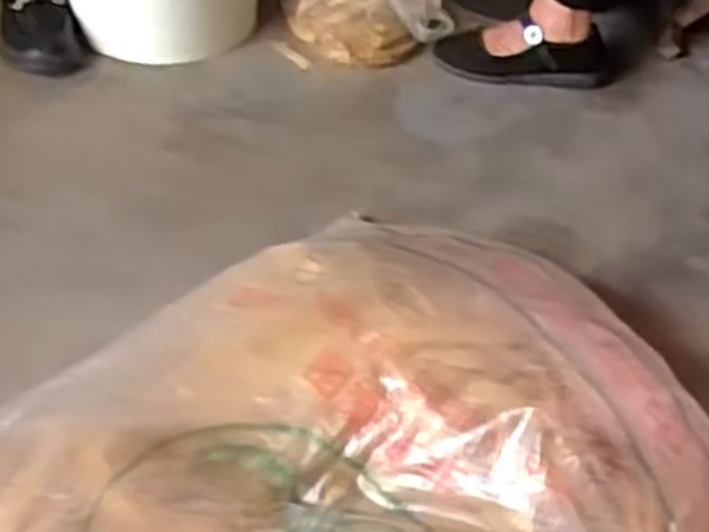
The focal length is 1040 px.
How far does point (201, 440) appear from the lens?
80.9 cm

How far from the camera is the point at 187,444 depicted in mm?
805

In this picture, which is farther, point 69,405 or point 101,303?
point 101,303

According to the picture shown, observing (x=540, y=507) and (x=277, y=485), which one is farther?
(x=277, y=485)

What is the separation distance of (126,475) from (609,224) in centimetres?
65.7

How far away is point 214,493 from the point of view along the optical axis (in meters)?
0.78

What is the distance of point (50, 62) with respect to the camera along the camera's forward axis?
1418 millimetres

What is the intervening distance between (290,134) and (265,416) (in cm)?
57.9

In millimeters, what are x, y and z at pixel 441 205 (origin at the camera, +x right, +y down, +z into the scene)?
(106, -72, 1243)

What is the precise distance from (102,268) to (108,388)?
381 millimetres

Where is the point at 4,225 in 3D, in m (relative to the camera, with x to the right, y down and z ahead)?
(-0.391, -0.045, 1.208)

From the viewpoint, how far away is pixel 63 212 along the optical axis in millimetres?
1227

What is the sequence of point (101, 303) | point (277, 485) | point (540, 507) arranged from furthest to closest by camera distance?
point (101, 303) → point (277, 485) → point (540, 507)

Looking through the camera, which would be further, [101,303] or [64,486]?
[101,303]

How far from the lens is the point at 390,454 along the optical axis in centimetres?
80.4

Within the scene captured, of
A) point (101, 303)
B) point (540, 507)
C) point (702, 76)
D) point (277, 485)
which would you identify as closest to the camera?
point (540, 507)

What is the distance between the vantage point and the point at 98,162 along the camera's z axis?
4.161 ft

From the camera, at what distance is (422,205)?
1.24m

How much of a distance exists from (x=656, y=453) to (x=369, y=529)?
0.769 feet

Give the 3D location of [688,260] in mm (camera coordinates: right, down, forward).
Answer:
(384, -6, 1166)

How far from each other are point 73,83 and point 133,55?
0.296 ft

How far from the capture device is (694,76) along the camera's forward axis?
1.48 meters

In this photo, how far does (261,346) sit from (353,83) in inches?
24.87
